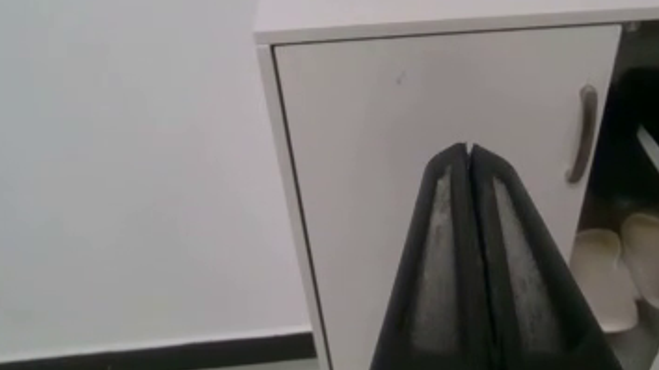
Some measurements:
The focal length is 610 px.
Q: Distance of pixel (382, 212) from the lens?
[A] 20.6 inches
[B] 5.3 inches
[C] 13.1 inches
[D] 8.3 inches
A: [A] 20.6 inches
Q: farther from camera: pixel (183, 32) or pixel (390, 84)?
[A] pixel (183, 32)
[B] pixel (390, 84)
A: [A] pixel (183, 32)
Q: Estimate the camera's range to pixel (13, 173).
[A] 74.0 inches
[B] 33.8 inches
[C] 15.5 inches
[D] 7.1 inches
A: [B] 33.8 inches
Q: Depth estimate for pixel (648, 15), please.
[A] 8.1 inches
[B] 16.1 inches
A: [B] 16.1 inches
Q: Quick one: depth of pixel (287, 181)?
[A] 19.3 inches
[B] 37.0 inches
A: [A] 19.3 inches
